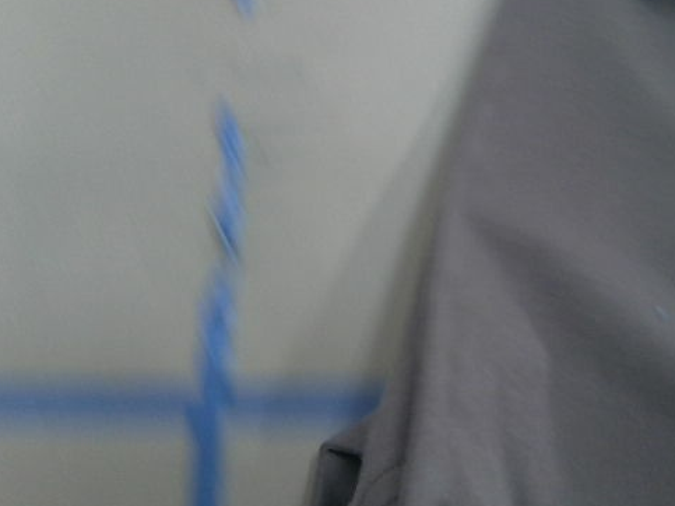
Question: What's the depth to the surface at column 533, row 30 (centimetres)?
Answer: 25.3 cm

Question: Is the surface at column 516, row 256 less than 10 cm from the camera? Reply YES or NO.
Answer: NO

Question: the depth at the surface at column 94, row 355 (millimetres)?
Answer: 202 mm

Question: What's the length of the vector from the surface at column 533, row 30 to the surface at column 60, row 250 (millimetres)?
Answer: 192 mm

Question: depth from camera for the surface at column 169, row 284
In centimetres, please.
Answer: 21.0 cm

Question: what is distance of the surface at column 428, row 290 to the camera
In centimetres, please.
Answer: 21.3 cm

